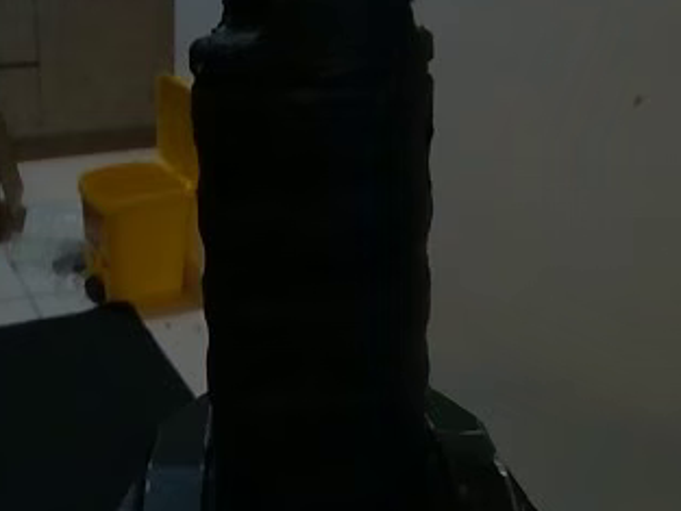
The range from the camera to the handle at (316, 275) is 7.9 cm.
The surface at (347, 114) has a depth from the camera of 7.4 cm.
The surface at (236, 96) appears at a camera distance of 7.3 cm.
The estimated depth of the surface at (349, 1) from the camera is 7.3 cm.
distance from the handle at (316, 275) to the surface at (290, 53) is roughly 2.0 cm
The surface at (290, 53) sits 7.3 cm from the camera.
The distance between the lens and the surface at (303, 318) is 8.0 cm.
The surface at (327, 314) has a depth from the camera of 8.0 cm.
